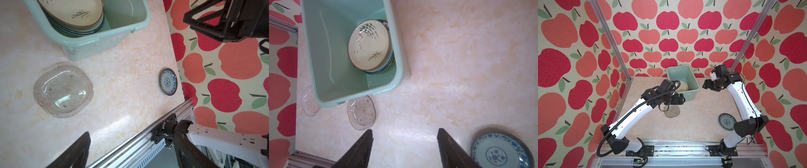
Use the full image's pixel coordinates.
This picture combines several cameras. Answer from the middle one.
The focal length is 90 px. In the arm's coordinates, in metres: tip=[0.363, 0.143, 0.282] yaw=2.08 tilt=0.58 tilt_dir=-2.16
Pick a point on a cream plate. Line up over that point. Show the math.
Cream plate: pixel (369, 45)
Where the gripper would land: (424, 97)
Gap right in the image ≈ -0.207 m
Gap up in the image ≈ 0.192 m
Image right, in the arm's axes = (cos(yaw), sin(yaw)) = (cos(2.08), sin(2.08)) = (-0.487, 0.873)
Image up, in the arm's axes = (-sin(yaw), cos(yaw)) = (-0.873, -0.487)
Move = gap right · image right + gap up · image up = -0.207 · (-0.487, 0.873) + 0.192 · (-0.873, -0.487) = (-0.067, -0.274) m
Goal = tip + move = (0.363, 0.143) + (-0.067, -0.274) = (0.296, -0.131) m
Distance to move = √((-0.067)² + (-0.274)²) = 0.282 m
Lined up already (within 0.02 m)? 0.282 ≥ 0.02, so no
